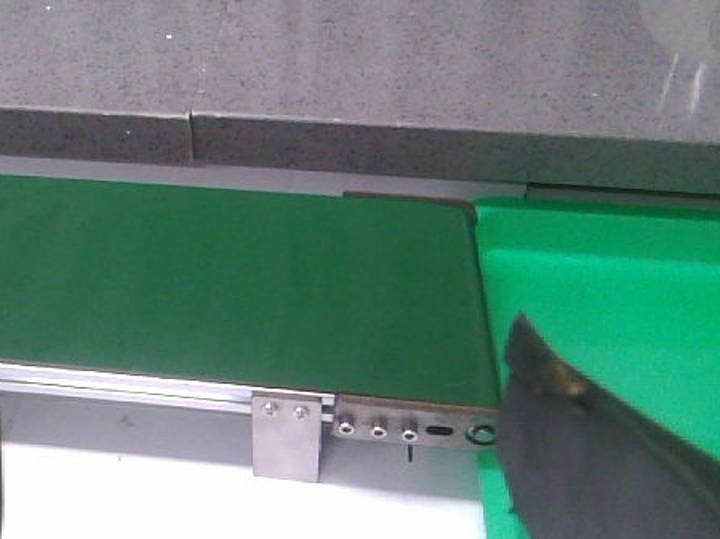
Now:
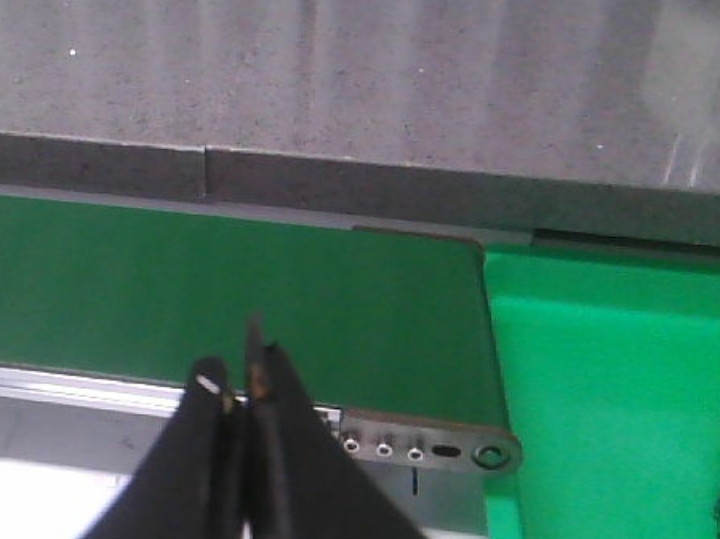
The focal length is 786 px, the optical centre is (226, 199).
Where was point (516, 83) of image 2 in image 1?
[509, 24]
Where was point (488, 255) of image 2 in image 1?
[480, 210]
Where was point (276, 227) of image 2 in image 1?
[265, 197]
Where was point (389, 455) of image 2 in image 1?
[383, 436]
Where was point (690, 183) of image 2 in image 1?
[687, 132]
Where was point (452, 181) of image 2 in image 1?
[443, 139]
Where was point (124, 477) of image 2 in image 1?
[125, 457]
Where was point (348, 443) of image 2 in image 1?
[342, 427]
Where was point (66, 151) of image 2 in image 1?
[48, 122]
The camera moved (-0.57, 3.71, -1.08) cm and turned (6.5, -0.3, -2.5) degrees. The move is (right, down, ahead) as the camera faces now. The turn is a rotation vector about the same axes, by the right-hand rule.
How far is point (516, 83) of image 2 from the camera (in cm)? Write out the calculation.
Same point in image 1: (509, 24)
Lens distortion: small
Corrected for the turn = (509, 24) rotated by (-6.5, 0.3, 2.5) degrees = (514, 128)
Disparity in y = 128 - 83 = 45 px
Pixels from centre = 128 - 199 = -71 px
Depth = (focal length * move down - pixels from centre * move ahead) / disparity = (786 * 3.71 - (-71) * (-1.08)) / 45 = (2916.06 - 76.68) / 45 = 2839.38 / 45 = 63.1 cm
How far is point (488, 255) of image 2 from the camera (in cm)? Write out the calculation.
Same point in image 1: (480, 210)
Lens distortion: small
Corrected for the turn = (480, 210) rotated by (-6.5, 0.3, 2.5) degrees = (484, 311)
Disparity in y = 311 - 255 = 56 px
Pixels from centre = 311 - 199 = 112 px
Depth = (focal length * move down - pixels from centre * move ahead) / disparity = (786 * 3.71 - 112 * (-1.08)) / 56 = (2916.06 - (-120.96)) / 56 = 3037.02 / 56 = 54.2 cm
